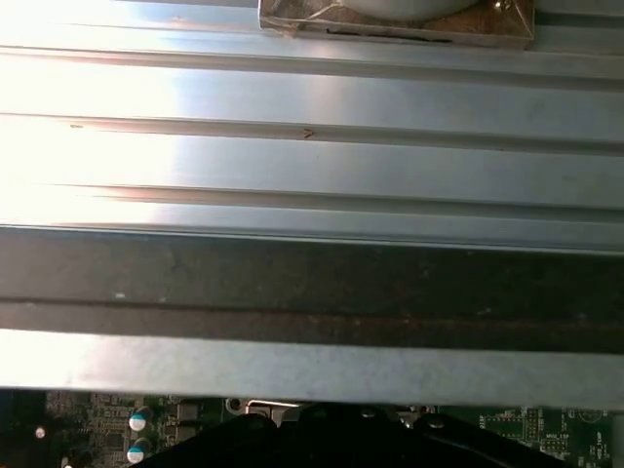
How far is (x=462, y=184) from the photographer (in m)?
0.225

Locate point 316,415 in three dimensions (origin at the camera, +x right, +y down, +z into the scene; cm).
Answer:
(0.2, 5.0, 11.0)

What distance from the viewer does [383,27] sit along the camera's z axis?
0.721 ft

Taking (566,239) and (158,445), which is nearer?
(158,445)

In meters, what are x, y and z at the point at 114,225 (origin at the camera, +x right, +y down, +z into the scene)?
(-0.114, -0.007, 0.224)

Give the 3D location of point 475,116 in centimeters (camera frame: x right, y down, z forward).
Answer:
(9.7, -7.2, 22.6)

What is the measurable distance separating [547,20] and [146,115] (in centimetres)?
24.4

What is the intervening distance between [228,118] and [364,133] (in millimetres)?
79

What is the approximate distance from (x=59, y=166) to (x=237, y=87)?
11.3 centimetres

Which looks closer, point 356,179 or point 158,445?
point 158,445

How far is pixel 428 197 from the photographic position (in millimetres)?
225

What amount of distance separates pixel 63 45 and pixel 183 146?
9.3cm

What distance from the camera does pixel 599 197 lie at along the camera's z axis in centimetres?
22.6

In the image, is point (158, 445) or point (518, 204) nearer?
point (158, 445)

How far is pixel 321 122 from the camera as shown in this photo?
225 mm

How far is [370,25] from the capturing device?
0.220 meters

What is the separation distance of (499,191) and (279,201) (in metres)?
0.129

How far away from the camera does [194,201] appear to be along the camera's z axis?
22.5 centimetres

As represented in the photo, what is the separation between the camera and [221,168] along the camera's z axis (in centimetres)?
22.5

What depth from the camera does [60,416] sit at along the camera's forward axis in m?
0.186

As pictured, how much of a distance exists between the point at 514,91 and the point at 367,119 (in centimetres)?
9.0
